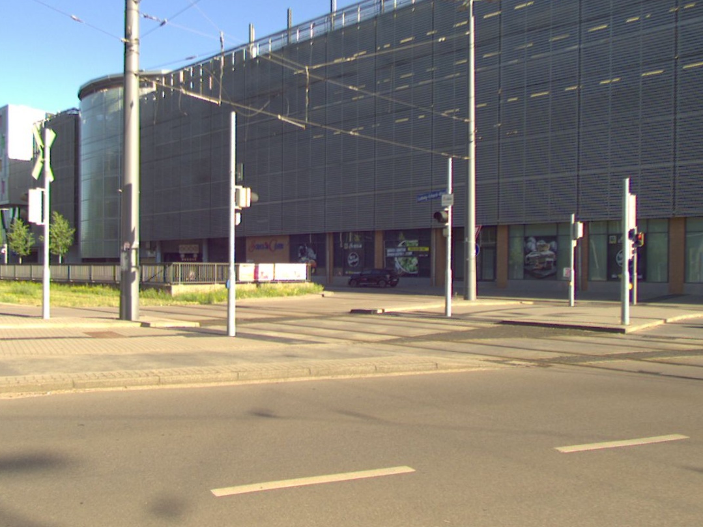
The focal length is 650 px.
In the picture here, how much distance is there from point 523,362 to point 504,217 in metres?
39.5

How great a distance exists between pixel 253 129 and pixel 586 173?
33279 mm

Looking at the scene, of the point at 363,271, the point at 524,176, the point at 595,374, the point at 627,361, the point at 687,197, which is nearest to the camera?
the point at 595,374

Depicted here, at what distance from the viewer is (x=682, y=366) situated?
9543mm

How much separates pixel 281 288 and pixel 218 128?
144 feet

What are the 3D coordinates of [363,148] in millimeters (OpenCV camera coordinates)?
(828, -9372, 55699)

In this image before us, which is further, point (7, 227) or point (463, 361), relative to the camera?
point (7, 227)

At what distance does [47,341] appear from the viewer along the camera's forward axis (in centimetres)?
839

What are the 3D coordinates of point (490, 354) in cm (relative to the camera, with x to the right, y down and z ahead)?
(193, 126, 964)

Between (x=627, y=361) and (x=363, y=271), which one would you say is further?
(x=363, y=271)

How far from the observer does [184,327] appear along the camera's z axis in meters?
11.0

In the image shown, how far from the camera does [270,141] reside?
67.2m

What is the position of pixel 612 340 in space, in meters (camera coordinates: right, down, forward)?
(4.59, 1.34, 12.48)

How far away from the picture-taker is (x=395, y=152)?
53.3 metres

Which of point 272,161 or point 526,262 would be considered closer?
point 526,262

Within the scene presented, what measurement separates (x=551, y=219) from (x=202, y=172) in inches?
1468

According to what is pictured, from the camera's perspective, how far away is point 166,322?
38.0 ft

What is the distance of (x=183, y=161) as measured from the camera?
232 ft

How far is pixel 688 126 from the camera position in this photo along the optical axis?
4121cm

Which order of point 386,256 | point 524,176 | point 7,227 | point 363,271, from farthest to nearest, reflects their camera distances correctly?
point 7,227 > point 386,256 > point 363,271 > point 524,176

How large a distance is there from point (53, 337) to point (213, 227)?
60094 mm

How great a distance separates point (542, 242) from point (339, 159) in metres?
18.9

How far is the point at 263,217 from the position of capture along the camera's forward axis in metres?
63.5
